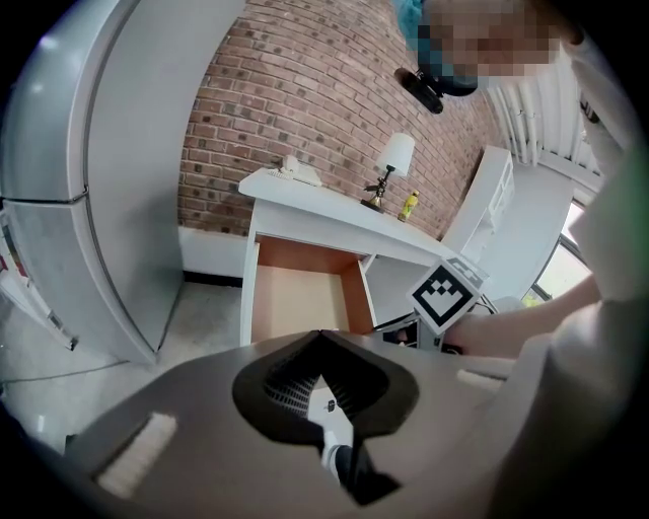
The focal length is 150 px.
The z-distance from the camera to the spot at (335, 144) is 27.0 in.
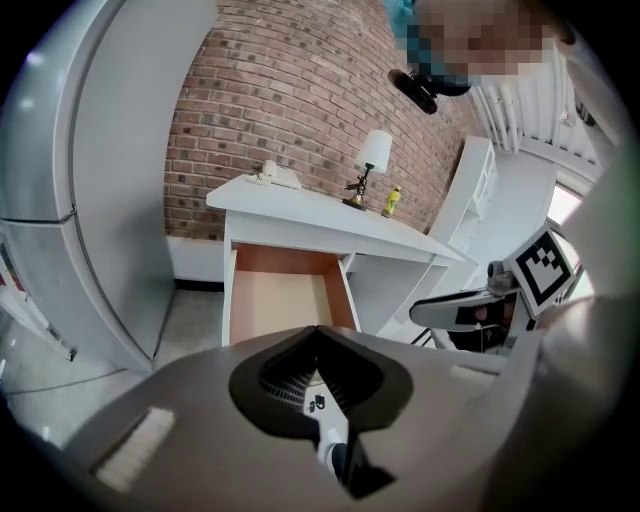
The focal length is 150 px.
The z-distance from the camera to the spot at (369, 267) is 40.8 in.
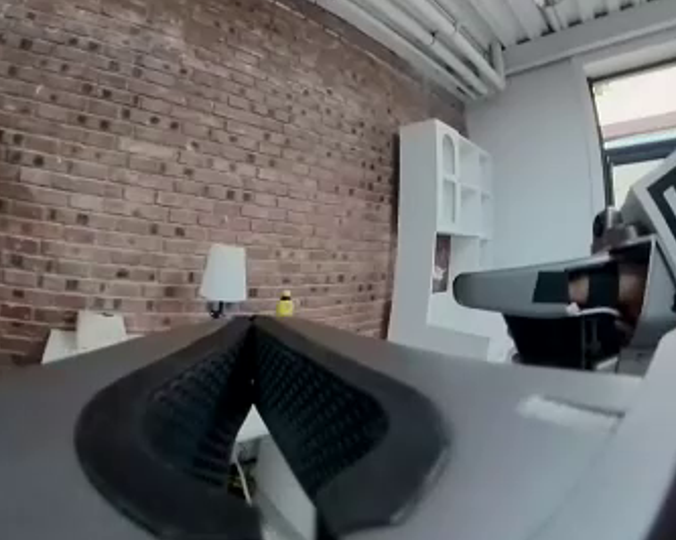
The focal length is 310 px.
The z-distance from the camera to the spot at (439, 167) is 72.3 in.
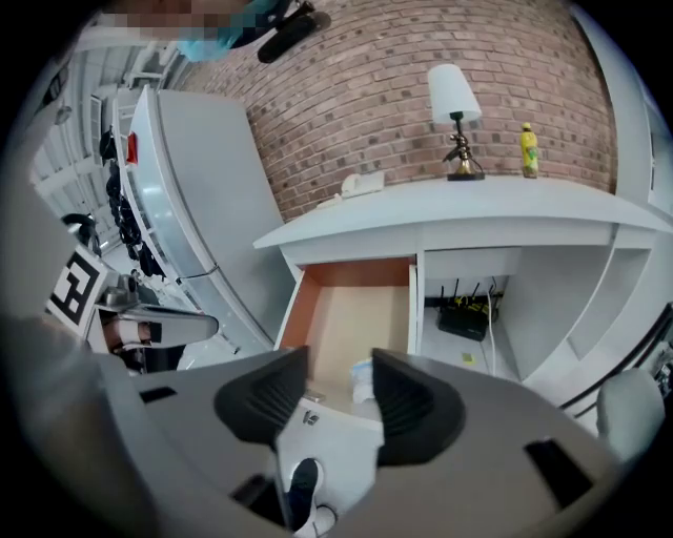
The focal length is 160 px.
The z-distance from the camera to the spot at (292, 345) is 14.7 in.
